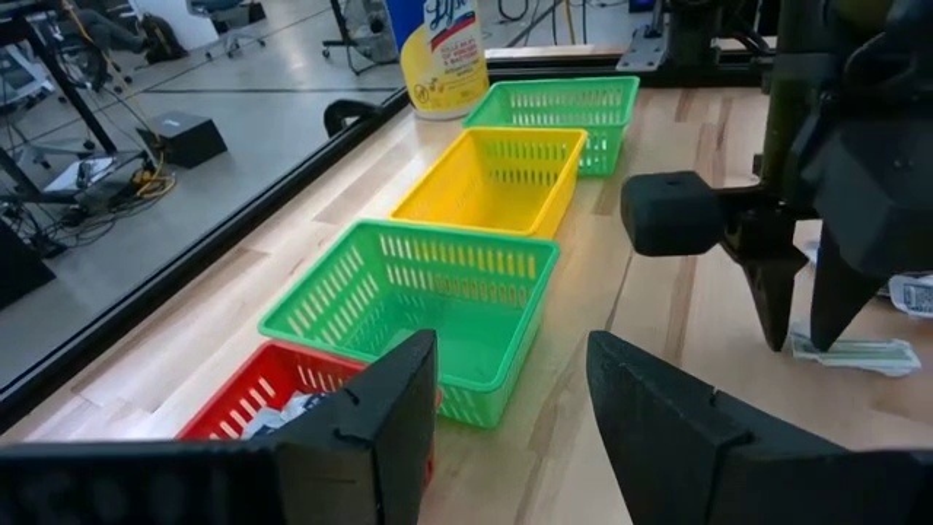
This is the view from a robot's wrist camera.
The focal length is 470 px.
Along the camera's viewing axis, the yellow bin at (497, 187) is 17.6 in out.
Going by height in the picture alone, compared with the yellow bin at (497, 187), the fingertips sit lower.
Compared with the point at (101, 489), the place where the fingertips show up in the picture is higher.
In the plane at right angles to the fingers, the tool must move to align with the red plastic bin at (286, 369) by 4.5 in left and 3.5 in down.
